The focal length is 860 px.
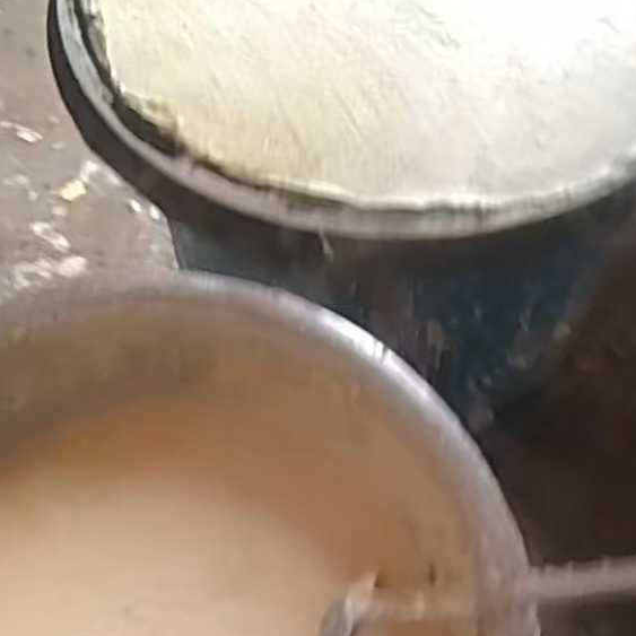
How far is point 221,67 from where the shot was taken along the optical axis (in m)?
0.773

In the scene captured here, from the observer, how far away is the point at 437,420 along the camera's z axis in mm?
625

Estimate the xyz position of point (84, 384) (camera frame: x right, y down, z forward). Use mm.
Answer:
(-203, 59, 756)

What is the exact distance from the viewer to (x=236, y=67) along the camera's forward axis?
30.43 inches

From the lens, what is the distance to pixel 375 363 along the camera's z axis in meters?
0.657

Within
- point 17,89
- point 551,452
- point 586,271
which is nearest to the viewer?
point 586,271

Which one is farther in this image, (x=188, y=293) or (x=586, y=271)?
(x=586, y=271)

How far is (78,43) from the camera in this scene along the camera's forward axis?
2.619 ft

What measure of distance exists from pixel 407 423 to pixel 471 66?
320mm

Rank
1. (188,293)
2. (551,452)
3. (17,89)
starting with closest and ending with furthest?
(188,293) < (551,452) < (17,89)

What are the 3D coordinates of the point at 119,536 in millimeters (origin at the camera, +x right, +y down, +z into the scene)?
(-167, 184, 720)

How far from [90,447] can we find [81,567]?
101 millimetres

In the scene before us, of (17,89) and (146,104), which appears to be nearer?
(146,104)

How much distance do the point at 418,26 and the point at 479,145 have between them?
0.139 meters

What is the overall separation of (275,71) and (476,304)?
29.7cm

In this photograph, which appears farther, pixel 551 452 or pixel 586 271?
pixel 551 452

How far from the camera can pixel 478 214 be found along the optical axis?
0.682m

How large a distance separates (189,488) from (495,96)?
1.382ft

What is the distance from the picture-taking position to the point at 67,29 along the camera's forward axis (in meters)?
0.809

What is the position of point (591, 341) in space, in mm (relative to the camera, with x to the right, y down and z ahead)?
(447, 40, 1391)

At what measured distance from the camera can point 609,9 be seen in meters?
0.778

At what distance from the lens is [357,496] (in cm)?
69.0

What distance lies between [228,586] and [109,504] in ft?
0.412
